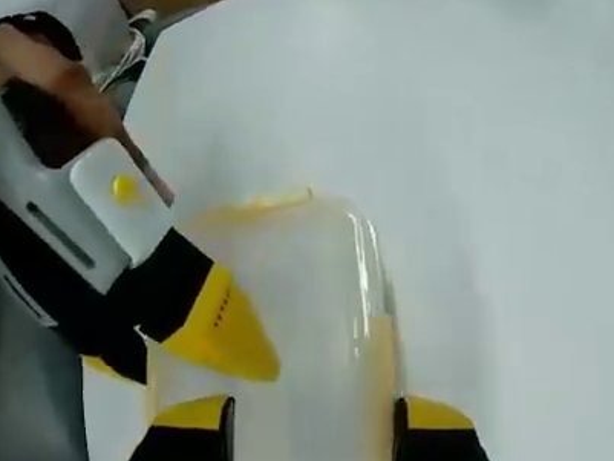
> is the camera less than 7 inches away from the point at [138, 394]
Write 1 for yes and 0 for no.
0
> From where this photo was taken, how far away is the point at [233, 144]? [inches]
11.1 inches
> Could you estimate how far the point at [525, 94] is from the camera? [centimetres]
21.2 centimetres
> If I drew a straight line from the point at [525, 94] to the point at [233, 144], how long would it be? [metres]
0.267 metres
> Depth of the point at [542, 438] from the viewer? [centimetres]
12.4 centimetres
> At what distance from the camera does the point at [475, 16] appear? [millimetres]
265 millimetres
